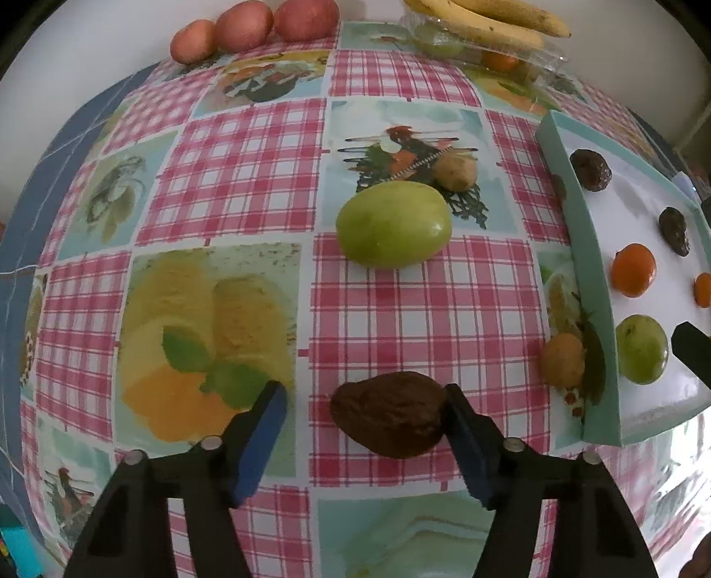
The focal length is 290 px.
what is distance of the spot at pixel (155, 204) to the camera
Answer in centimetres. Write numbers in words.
Sixteen centimetres
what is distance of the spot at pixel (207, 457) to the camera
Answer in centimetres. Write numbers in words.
Six centimetres
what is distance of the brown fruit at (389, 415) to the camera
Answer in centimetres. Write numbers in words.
Nine centimetres
